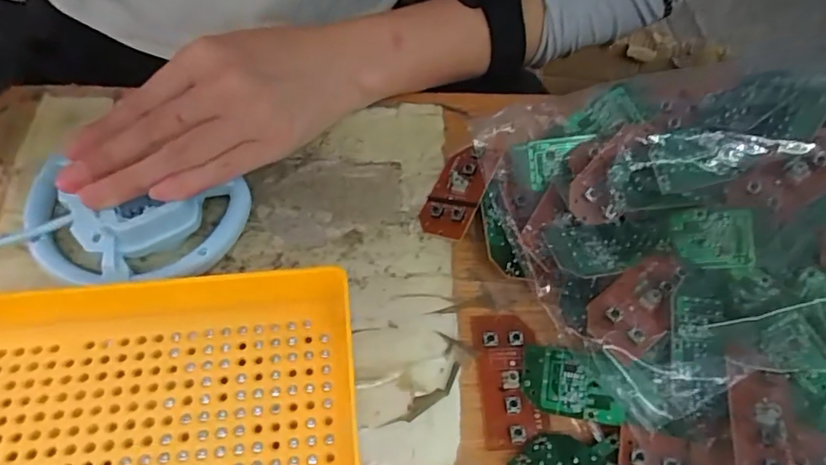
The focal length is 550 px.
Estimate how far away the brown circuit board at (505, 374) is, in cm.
24.8
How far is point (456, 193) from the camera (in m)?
0.29
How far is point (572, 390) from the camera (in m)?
0.24
